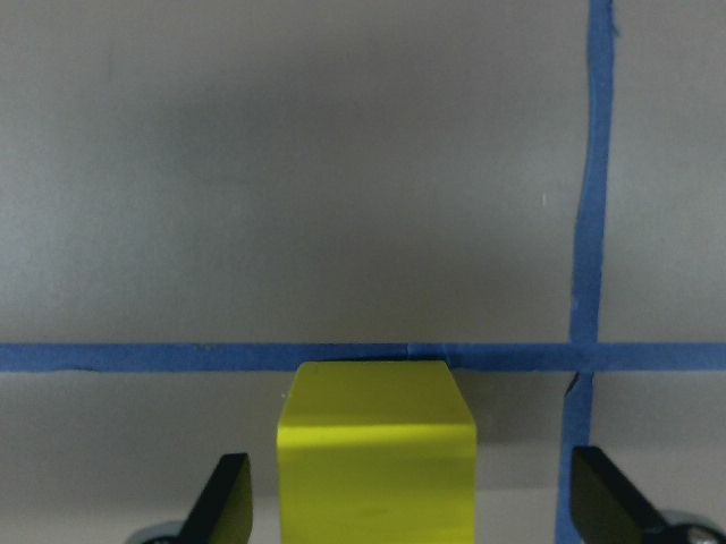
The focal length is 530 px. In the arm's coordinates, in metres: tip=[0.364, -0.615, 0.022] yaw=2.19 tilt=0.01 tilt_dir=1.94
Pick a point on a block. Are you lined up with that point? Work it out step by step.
Block: pixel (377, 436)
Where the gripper would land: (406, 462)
Offset right in the image: about -0.009 m
Offset up in the image: about 0.020 m
Image right, in the arm's axes = (cos(yaw), sin(yaw)) = (cos(2.19), sin(2.19)) = (-0.580, 0.814)
Image up, in the arm's axes = (-sin(yaw), cos(yaw)) = (-0.814, -0.580)
Move = offset right * image right + offset up * image up = -0.009 * (-0.580, 0.814) + 0.020 * (-0.814, -0.580) = (-0.011, -0.019) m
Goal = tip + move = (0.364, -0.615) + (-0.011, -0.019) = (0.353, -0.634) m
Length of the move = sqrt((-0.011)^2 + (-0.019)^2) = 0.022 m
Lined up (within 0.02 m)? 0.022 >= 0.02, so no
